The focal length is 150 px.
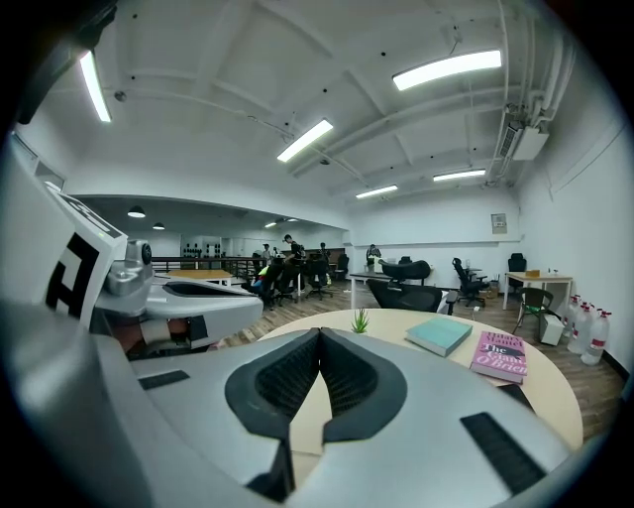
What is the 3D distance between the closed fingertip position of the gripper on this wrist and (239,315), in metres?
0.07

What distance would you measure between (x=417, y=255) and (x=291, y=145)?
4577mm

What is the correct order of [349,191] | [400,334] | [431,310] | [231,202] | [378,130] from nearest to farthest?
1. [400,334]
2. [431,310]
3. [378,130]
4. [231,202]
5. [349,191]

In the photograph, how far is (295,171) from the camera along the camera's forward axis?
3.62 m

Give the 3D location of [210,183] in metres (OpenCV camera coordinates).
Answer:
(-2.230, -1.479, 2.453)

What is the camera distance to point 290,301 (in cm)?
339.3

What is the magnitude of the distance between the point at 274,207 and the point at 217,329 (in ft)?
12.64

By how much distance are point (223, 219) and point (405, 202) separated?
5874mm

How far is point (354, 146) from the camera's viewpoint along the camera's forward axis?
2664 mm

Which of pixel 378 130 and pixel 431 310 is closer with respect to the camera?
pixel 431 310

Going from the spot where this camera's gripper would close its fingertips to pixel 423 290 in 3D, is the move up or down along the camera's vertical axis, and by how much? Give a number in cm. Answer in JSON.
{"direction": "down", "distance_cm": 14.3}

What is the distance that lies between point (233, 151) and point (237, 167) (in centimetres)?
39.2

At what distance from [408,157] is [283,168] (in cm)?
315.6

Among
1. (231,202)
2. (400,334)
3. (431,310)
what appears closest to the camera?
(400,334)

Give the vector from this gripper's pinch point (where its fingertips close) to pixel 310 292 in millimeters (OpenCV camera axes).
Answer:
(-266, 913, 3836)

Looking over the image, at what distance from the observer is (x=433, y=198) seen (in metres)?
3.84

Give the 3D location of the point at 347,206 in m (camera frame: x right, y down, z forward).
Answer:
(1.056, -1.969, 5.768)

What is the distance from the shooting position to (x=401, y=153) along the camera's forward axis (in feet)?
9.39

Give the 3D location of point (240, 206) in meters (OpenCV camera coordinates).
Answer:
(-1.763, -1.080, 2.964)

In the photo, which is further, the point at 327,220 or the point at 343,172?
the point at 327,220

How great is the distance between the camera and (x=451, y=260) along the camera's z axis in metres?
3.60

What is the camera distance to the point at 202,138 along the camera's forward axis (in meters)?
2.13

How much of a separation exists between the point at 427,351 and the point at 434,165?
4.31 meters

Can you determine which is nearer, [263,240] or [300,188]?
[300,188]

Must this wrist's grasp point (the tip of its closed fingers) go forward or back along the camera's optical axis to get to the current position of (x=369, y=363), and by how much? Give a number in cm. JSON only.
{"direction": "back", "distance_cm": 4.9}

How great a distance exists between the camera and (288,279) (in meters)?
3.00

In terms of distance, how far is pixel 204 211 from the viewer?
12.013ft
